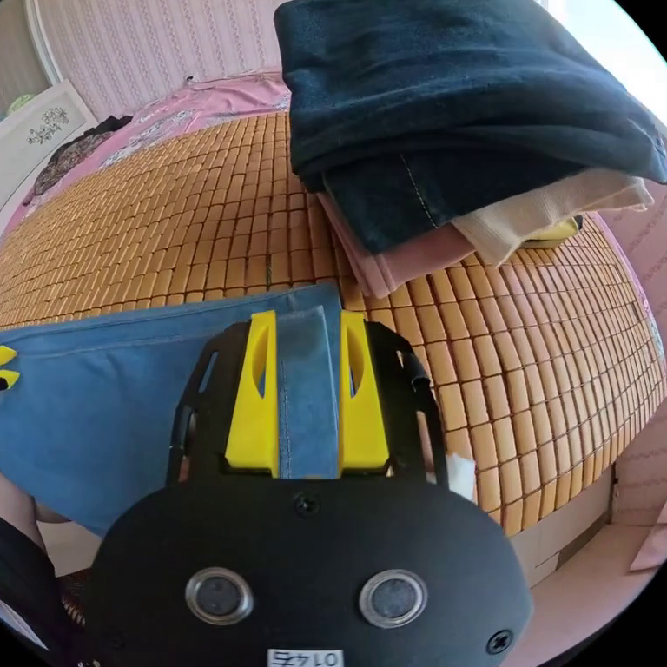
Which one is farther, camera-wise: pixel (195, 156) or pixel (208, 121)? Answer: pixel (208, 121)
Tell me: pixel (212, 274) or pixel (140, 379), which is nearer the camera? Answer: pixel (140, 379)
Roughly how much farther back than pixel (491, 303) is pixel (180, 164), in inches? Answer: 5.5 inches
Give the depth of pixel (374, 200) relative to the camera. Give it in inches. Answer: 6.0 inches
